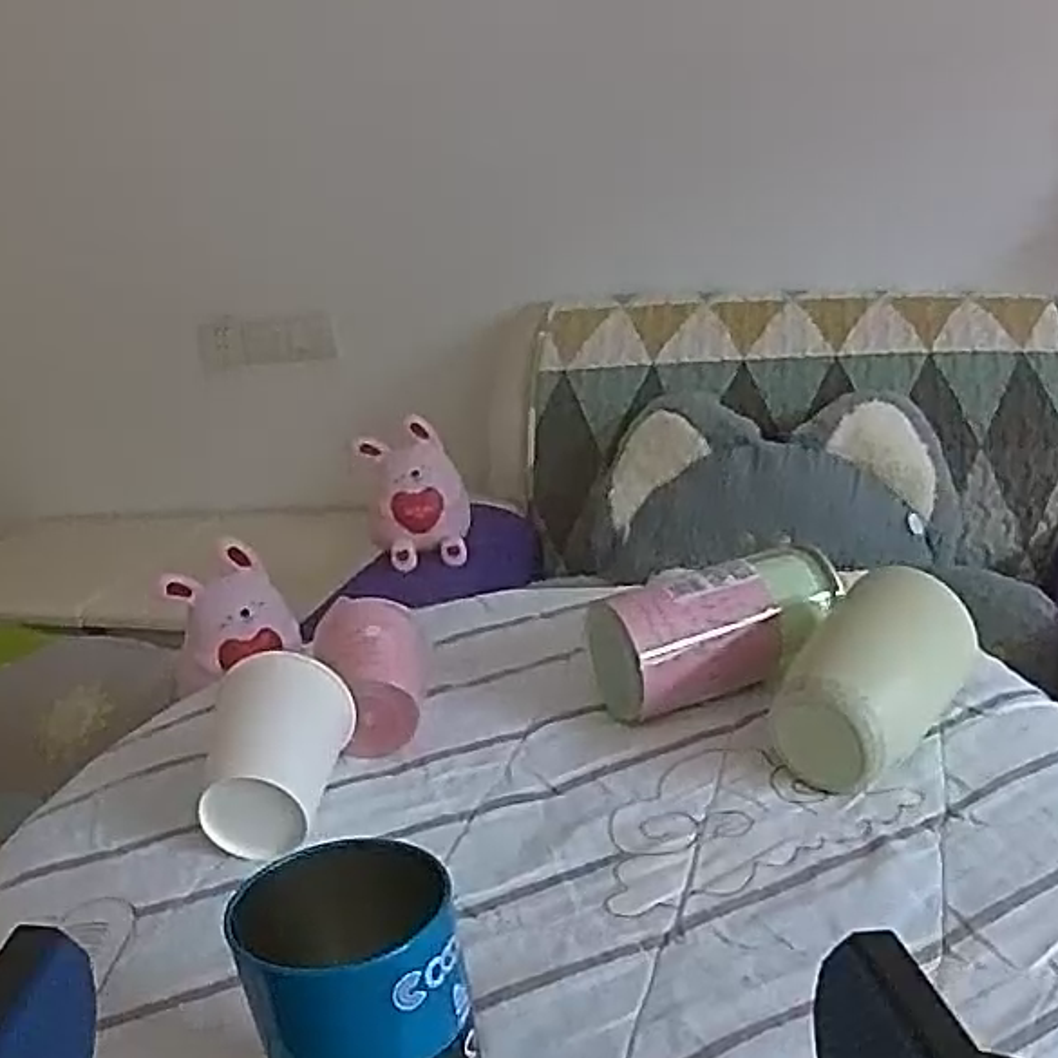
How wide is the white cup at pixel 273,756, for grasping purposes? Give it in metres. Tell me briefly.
The white cup at pixel 273,756 is roughly 0.062 m across.

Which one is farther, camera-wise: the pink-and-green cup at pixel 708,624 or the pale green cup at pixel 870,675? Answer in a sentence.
Measured from the camera, the farther of the pink-and-green cup at pixel 708,624 and the pale green cup at pixel 870,675 is the pink-and-green cup.

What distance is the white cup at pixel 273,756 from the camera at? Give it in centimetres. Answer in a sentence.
The distance between the lens and the white cup at pixel 273,756 is 50.8 cm.

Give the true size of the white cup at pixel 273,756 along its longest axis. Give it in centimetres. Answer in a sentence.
At its longest, the white cup at pixel 273,756 measures roughly 10.6 cm.

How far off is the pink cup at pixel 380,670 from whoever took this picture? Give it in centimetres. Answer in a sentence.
The camera sees the pink cup at pixel 380,670 at a depth of 57.8 cm.

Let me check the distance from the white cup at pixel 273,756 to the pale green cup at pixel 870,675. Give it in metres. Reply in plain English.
Straight-line distance, the white cup at pixel 273,756 to the pale green cup at pixel 870,675: 0.275 m.

